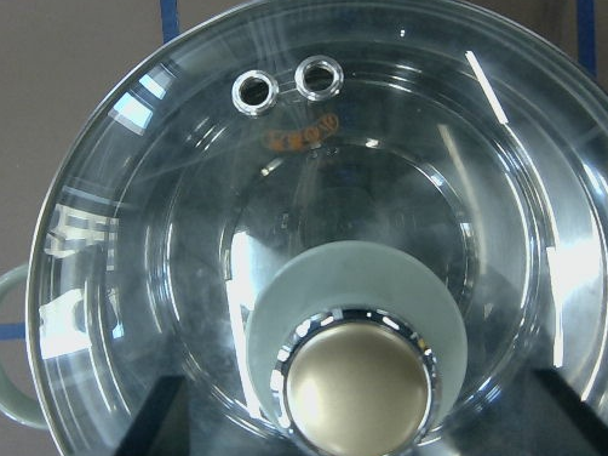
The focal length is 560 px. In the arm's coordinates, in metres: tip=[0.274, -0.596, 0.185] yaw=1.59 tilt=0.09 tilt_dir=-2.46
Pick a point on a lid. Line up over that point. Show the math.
Lid: pixel (521, 204)
Where the gripper would land: (352, 384)
Gap right in the image ≈ 0.079 m
Gap up in the image ≈ 0.042 m
Image right, in the arm's axes = (cos(yaw), sin(yaw)) = (cos(1.59), sin(1.59)) = (-0.019, 1.000)
Image up, in the arm's axes = (-sin(yaw), cos(yaw)) = (-1.000, -0.019)
Move = gap right * image right + gap up * image up = 0.079 * (-0.019, 1.000) + 0.042 * (-1.000, -0.019) = (-0.044, 0.078) m
New position = tip + move = (0.274, -0.596) + (-0.044, 0.078) = (0.230, -0.518) m
Length of the move = sqrt((-0.044)^2 + 0.078^2) = 0.090 m
Lined up before the move (within 0.02 m)? 0.090 >= 0.02, so no
